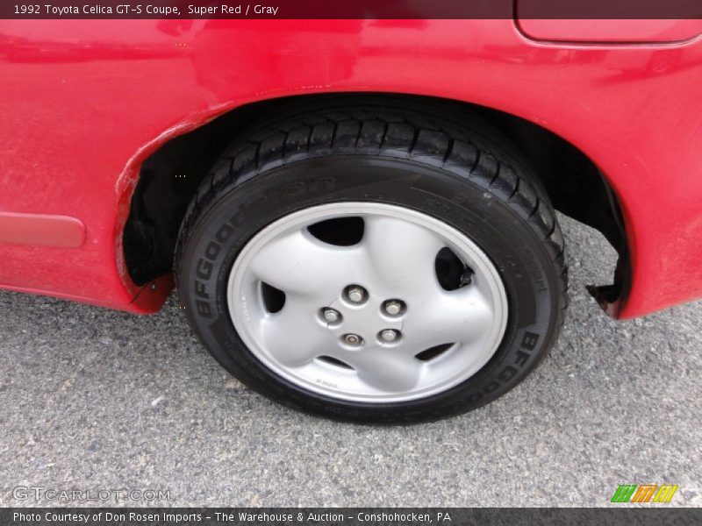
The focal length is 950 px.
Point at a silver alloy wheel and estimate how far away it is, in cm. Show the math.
Location: (367, 323)
Opposite edges: (227, 288), (506, 323)
Apparent size = sqrt((506 - 227)**2 + (323 - 288)**2) = 281 px
Real size ~ 44.3 cm
Depth = focal length * real size / apparent size = 950 * 44.3 / 281 = 149.8 cm
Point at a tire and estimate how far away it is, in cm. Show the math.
Location: (391, 188)
Opposite edges: (181, 238), (565, 267)
Apparent size = sqrt((565 - 181)**2 + (267 - 238)**2) = 385 px
Real size ~ 56.8 cm
Depth = focal length * real size / apparent size = 950 * 56.8 / 385 = 140.2 cm
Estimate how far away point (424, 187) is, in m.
1.349
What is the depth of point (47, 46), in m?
1.272
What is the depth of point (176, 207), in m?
1.622
